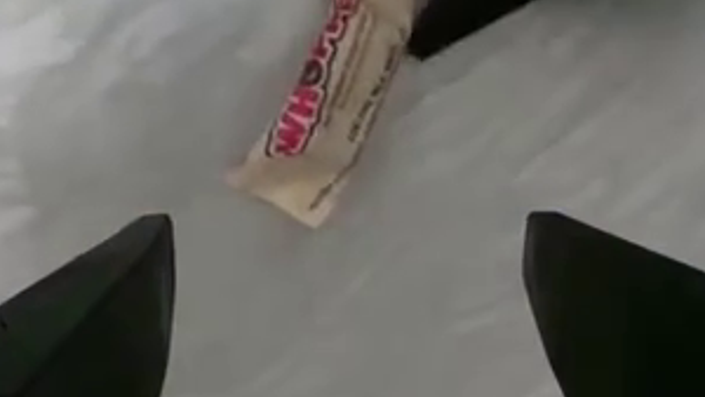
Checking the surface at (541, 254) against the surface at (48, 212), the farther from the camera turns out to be the surface at (48, 212).
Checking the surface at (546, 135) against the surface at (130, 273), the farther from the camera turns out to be the surface at (546, 135).
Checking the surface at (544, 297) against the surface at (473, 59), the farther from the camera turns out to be the surface at (473, 59).
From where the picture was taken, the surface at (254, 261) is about 19.7 cm away.
